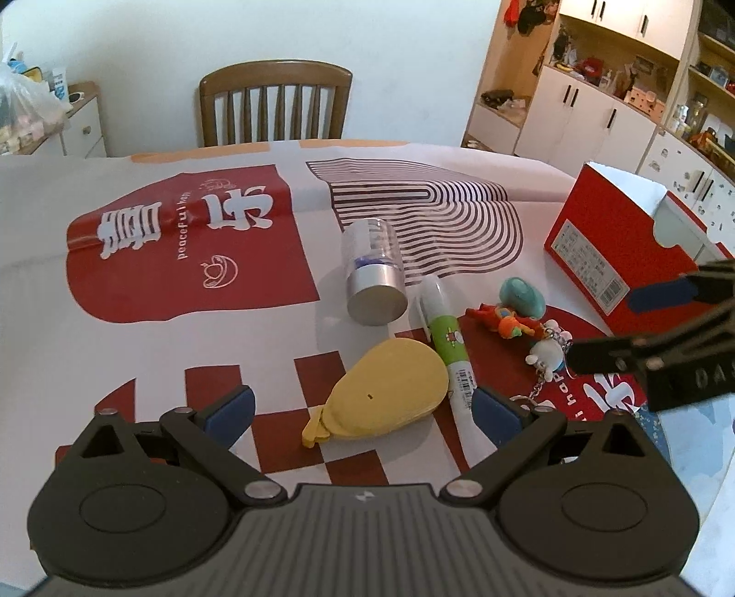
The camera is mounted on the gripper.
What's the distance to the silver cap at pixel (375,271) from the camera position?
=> 0.210 metres
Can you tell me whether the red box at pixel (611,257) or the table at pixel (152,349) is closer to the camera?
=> the table
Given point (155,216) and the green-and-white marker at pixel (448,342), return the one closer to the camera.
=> the green-and-white marker at pixel (448,342)
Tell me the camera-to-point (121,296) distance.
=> 0.206 metres
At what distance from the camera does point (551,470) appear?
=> 0.060 metres
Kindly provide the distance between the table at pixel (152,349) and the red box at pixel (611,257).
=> 0.376 metres
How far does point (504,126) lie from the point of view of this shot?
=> 2.373 metres
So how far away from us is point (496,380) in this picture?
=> 0.208 metres
